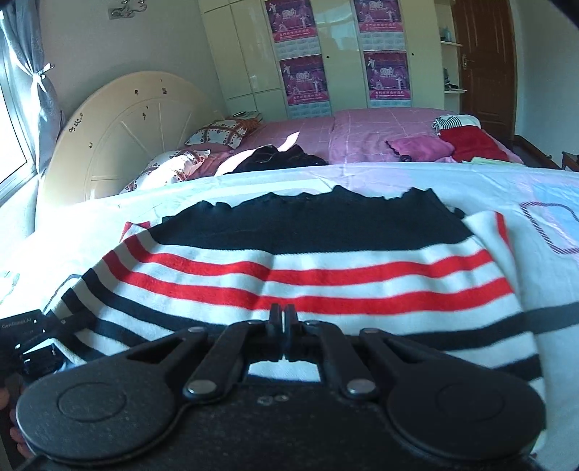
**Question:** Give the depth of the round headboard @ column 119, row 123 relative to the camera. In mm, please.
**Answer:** The camera sees the round headboard @ column 119, row 123 at a depth of 1133 mm.

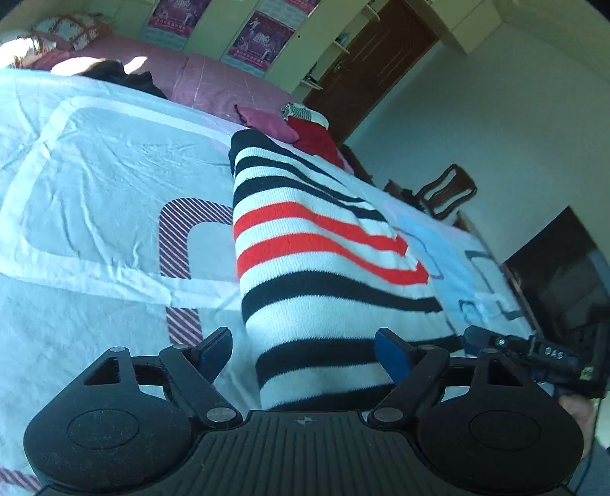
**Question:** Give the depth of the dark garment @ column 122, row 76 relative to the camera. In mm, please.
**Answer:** The camera sees the dark garment @ column 122, row 76 at a depth of 700 mm.

